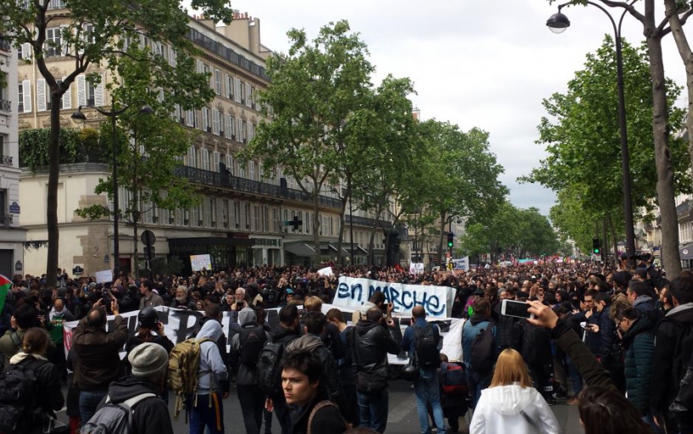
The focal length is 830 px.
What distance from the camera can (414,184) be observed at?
62900mm

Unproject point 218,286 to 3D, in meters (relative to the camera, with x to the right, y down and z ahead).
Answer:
(-2.92, 1.59, 19.05)

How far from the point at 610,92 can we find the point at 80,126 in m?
27.6

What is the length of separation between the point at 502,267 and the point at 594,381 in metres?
63.8

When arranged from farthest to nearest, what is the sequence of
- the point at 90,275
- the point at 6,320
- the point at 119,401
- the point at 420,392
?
the point at 90,275 > the point at 6,320 > the point at 420,392 > the point at 119,401

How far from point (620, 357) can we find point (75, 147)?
38.2 meters

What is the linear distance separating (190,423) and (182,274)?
3860 cm

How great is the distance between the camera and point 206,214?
172 ft

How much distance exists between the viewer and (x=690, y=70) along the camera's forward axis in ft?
49.2

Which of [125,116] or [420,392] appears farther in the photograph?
[125,116]

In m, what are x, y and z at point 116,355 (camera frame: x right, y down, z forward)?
(-1.80, 1.08, 6.55)

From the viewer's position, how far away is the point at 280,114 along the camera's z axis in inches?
1930

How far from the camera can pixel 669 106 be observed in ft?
120

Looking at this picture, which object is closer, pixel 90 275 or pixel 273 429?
pixel 273 429

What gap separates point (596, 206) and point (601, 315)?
30.7m

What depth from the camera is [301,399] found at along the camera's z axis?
15.1 feet

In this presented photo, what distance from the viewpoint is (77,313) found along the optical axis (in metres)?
14.2

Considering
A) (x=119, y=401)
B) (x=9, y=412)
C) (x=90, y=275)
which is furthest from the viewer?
(x=90, y=275)

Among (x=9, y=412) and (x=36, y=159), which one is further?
(x=36, y=159)

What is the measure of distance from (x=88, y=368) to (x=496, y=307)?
7.16m

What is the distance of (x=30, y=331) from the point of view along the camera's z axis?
6.76m

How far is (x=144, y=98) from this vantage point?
3135 cm

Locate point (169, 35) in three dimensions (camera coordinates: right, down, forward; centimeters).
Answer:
(-431, -443, 2033)
